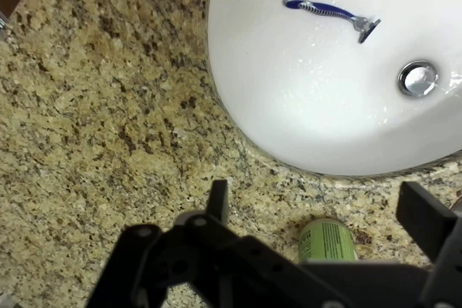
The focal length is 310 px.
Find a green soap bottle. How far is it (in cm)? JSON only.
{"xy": [327, 241], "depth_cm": 34.1}
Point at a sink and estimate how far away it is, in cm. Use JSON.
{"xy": [303, 115], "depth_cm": 46.9}
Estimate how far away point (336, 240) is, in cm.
34.3
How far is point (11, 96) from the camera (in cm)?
39.4
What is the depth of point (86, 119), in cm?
39.2
